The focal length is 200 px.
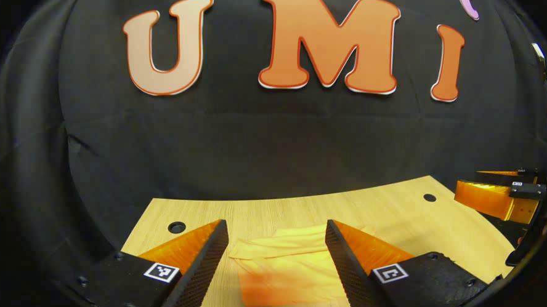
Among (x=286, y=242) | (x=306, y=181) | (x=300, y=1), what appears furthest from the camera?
(x=306, y=181)

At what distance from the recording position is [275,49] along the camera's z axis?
376 mm

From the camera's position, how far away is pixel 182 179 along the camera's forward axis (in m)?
0.574

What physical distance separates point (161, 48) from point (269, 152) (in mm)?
436

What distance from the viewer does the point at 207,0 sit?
0.308 metres

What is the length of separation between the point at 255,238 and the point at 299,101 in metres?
0.408

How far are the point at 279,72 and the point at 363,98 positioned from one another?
0.233 meters

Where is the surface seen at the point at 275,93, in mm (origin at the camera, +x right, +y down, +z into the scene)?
(5, -161, 448)

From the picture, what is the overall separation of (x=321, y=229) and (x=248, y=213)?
0.218m

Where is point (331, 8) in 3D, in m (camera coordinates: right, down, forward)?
(0.133, -0.381, 0.324)

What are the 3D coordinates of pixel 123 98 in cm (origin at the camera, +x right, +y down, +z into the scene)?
(-42.5, -16.9, 41.6)

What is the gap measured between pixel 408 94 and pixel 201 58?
22.97 inches

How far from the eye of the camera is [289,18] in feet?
1.106

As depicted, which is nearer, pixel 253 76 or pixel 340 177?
pixel 253 76

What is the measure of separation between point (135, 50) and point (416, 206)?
0.986 meters

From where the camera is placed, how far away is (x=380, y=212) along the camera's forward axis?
1.692 ft

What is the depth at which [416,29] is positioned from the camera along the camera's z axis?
1.112 ft

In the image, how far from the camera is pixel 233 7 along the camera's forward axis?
12.91 inches

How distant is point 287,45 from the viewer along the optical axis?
1.227ft

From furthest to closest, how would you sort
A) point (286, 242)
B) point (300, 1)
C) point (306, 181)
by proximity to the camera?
point (306, 181) → point (286, 242) → point (300, 1)

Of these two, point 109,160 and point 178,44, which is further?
point 109,160

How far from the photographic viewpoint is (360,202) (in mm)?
582

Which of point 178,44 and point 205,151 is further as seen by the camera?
point 205,151
